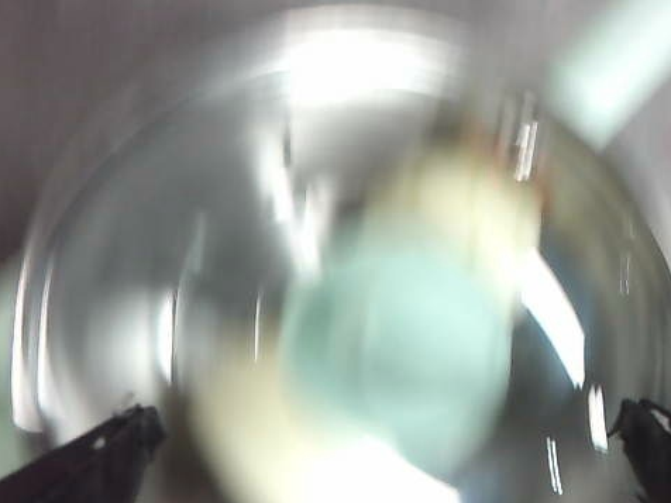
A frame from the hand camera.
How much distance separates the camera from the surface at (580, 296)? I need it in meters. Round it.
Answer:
0.18 meters
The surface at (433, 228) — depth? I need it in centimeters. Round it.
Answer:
18 centimeters
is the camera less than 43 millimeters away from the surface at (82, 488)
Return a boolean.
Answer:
false
